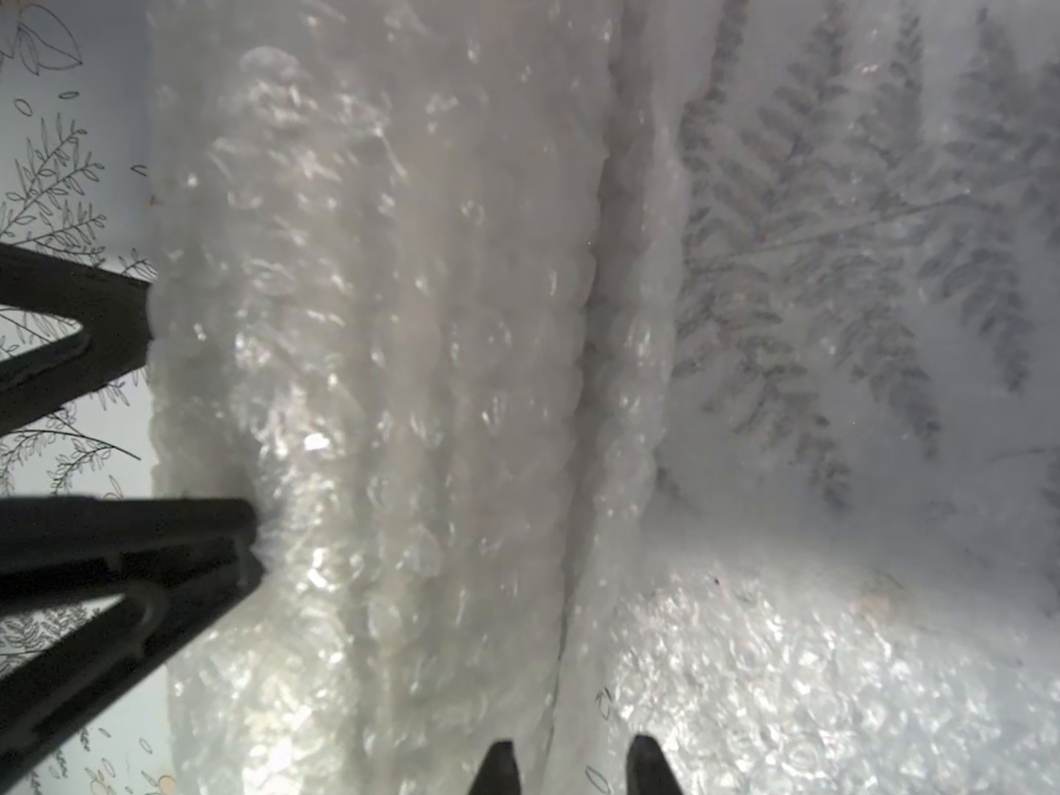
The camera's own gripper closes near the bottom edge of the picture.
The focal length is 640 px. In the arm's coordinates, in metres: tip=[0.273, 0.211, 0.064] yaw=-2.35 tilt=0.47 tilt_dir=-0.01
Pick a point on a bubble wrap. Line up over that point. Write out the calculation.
Bubble wrap: at (388, 8)
Going straight down, the gripper lands at: (646, 620)
Gap right in the image: about -0.023 m
Gap up in the image: about 0.101 m
Image right, in the arm's axes = (cos(yaw), sin(yaw)) = (cos(-2.35), sin(-2.35)) = (-0.703, -0.711)
Image up, in the arm's axes = (-sin(yaw), cos(yaw)) = (0.711, -0.703)
Move = gap right * image right + gap up * image up = -0.023 * (-0.703, -0.711) + 0.101 * (0.711, -0.703) = (0.088, -0.055) m
Target = tip + move = (0.273, 0.211) + (0.088, -0.055) = (0.361, 0.156) m
Distance to move = sqrt(0.088^2 + (-0.055)^2) = 0.104 m
Lined up before the move (within 0.02 m)? 0.104 >= 0.02, so no
